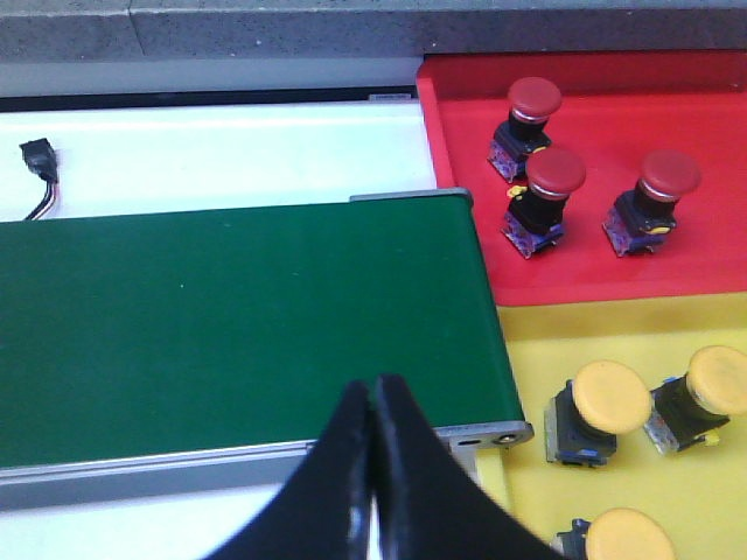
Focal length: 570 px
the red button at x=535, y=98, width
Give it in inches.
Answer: Approximately 1.4 inches.
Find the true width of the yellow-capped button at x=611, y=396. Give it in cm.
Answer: Approximately 3.6 centimeters.
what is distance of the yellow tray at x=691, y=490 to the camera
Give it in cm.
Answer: Approximately 33.2 centimeters.
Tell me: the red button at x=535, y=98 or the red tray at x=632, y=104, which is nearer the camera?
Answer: The red button.
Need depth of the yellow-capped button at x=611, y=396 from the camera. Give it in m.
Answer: Approximately 0.285 meters.
